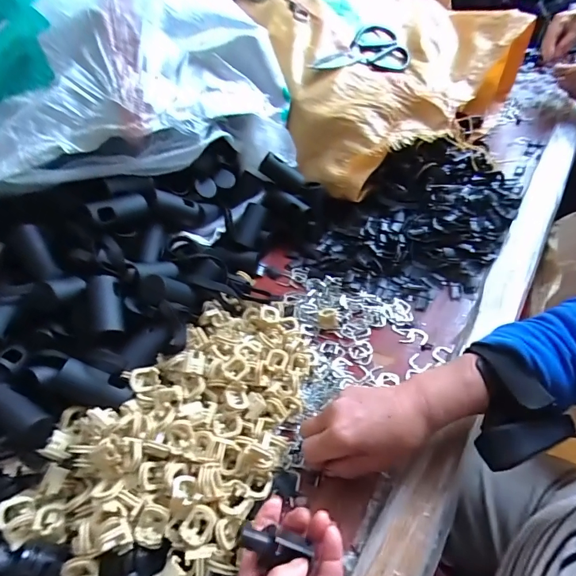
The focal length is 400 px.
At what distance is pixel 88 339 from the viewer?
1.255 feet

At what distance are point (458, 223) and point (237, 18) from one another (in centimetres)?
39.8

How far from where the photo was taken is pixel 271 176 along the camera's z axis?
1.856 feet

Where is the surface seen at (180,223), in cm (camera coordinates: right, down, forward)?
(-13.5, -8.0, 49.9)

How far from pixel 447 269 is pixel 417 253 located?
0.042m

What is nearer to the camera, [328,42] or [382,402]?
[382,402]

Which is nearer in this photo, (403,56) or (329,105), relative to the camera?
(329,105)

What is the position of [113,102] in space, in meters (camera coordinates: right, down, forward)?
(-0.180, -0.192, 0.412)

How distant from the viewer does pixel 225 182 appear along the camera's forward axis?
0.553 meters

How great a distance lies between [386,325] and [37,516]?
14.60 inches

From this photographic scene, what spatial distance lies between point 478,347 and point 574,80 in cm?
67.2

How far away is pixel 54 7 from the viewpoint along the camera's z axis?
443 millimetres

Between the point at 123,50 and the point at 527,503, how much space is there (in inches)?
25.32

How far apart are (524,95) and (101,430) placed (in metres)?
0.956

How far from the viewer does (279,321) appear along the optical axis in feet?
1.507

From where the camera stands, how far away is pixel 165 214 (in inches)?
18.92

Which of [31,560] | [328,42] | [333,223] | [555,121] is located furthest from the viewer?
[555,121]

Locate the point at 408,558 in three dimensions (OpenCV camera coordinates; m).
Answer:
(0.089, 0.201, 0.296)

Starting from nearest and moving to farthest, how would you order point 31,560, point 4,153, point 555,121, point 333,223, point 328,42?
point 31,560, point 4,153, point 333,223, point 328,42, point 555,121

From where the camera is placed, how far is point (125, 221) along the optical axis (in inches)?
17.18

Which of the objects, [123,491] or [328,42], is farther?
[328,42]

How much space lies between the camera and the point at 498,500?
0.413m

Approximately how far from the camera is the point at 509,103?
789 mm
